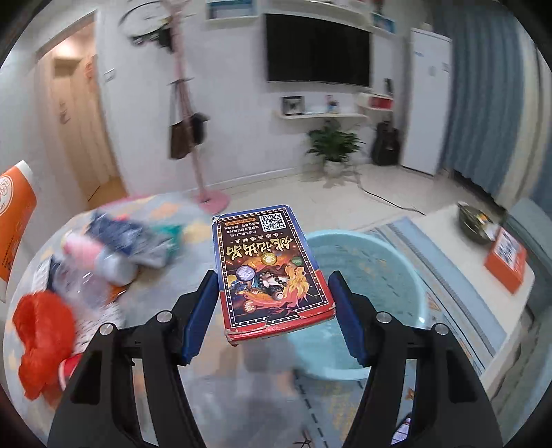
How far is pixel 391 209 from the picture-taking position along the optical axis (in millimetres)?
1541

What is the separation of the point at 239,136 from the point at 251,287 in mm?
1754

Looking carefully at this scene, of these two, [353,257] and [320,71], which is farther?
[320,71]

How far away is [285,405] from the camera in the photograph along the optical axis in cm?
14.0

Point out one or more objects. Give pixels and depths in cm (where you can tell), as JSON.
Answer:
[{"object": "dark blue carton", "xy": [128, 227], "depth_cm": 17.7}, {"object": "low white table", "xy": [449, 234], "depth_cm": 69.9}, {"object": "orange box", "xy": [505, 258]}, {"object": "round patterned table", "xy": [193, 227], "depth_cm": 28.8}, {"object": "orange plastic bag", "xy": [41, 331]}, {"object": "clear bottle", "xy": [79, 279]}]

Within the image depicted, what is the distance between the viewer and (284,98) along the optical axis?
1558 millimetres

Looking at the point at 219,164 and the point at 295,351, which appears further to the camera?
the point at 219,164

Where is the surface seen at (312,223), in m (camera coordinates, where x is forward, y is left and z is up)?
(1.447, -0.251, 0.005)

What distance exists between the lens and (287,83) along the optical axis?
148.9 centimetres

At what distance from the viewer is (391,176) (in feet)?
6.47

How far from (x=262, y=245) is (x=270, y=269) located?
0.055 ft

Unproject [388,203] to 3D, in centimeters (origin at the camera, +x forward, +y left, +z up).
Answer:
(160.3, -94.3, 17.4)

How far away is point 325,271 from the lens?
43.2 cm

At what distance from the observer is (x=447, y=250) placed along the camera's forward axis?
63.8 cm

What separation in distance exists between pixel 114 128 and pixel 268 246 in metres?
1.87

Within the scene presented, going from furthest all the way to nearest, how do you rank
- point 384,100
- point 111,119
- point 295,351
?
point 384,100, point 111,119, point 295,351

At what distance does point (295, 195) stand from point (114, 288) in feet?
5.26

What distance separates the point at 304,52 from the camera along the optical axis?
51.00 inches
